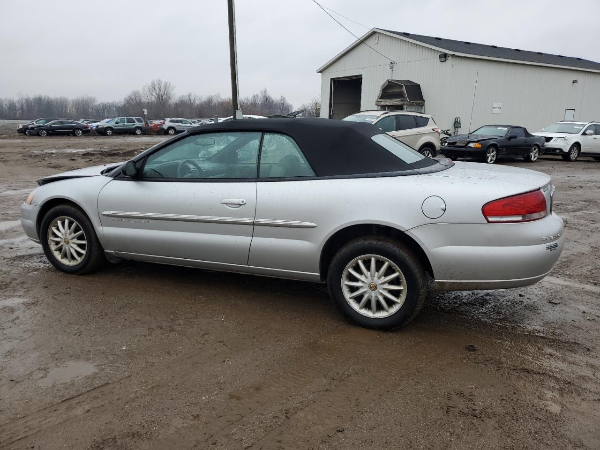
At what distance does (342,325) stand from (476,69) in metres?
23.8

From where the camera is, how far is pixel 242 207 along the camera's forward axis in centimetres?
384

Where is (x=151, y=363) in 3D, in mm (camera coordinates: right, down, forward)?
(-968, 907, 3072)

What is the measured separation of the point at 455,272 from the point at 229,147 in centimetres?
213

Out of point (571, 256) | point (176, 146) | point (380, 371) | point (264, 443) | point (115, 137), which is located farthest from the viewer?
point (115, 137)

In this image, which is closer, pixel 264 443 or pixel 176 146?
pixel 264 443

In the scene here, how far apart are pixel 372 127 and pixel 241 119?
116 cm

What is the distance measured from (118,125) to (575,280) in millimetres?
39011

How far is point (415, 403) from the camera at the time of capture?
265cm

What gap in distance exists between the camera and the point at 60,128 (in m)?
36.0

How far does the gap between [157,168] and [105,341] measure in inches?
65.2

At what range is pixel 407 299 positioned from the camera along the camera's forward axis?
3.42m

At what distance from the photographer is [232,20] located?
17344 millimetres

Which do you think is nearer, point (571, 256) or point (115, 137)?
point (571, 256)

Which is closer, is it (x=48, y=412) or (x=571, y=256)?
(x=48, y=412)

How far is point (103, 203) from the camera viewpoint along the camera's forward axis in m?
4.42

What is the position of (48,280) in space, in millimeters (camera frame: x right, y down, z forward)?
(-2446, 537, 4586)

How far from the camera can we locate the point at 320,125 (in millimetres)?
3914

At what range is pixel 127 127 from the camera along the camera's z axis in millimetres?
38656

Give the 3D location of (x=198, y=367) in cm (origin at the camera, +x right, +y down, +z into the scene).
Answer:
(-65, 92, 303)

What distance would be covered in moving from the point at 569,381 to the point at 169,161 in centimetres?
353

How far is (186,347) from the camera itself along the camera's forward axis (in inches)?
130

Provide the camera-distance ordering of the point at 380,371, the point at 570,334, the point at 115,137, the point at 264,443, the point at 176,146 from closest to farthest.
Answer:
1. the point at 264,443
2. the point at 380,371
3. the point at 570,334
4. the point at 176,146
5. the point at 115,137
